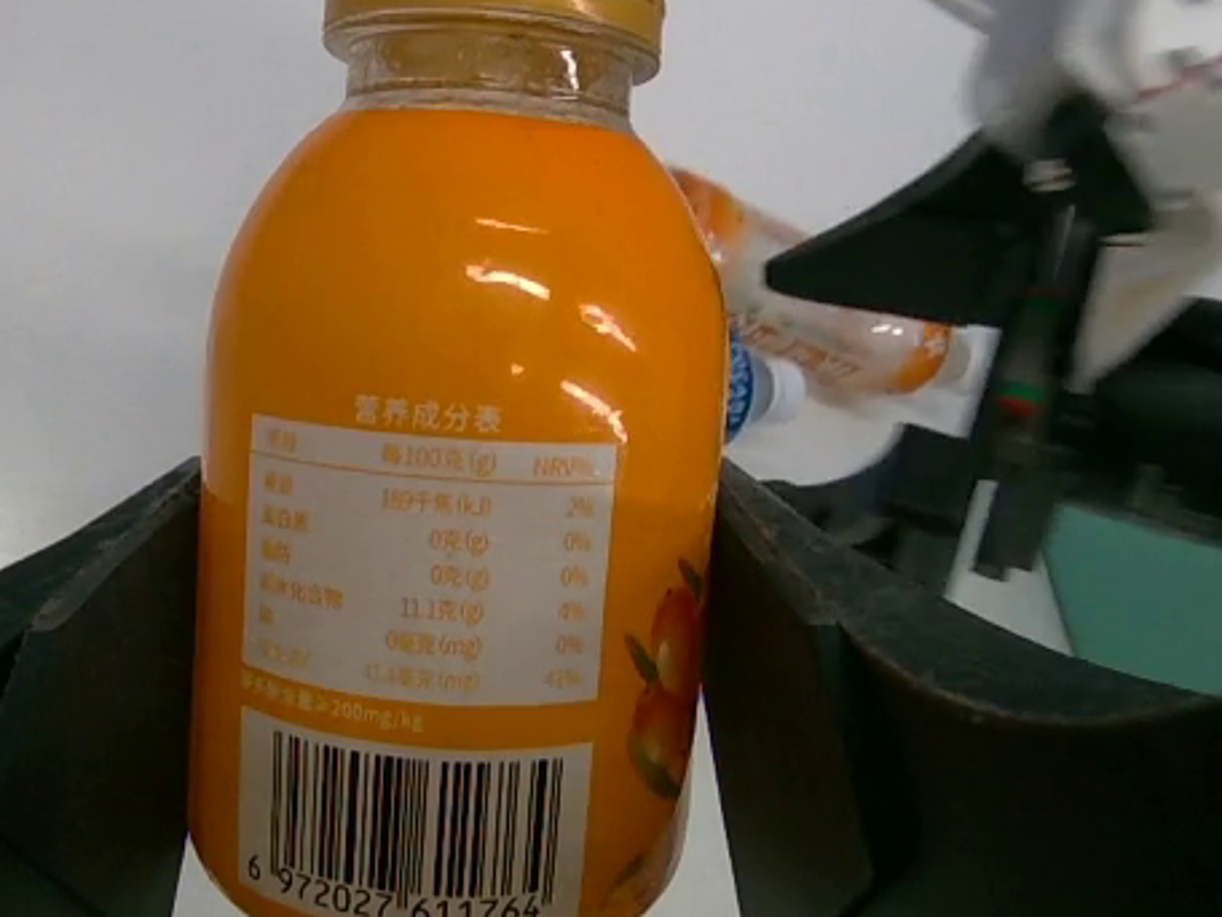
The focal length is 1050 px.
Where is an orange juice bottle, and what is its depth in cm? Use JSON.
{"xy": [470, 333], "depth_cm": 10.0}
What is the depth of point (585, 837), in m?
0.104
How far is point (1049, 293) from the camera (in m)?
0.222
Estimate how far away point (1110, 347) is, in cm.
22.1
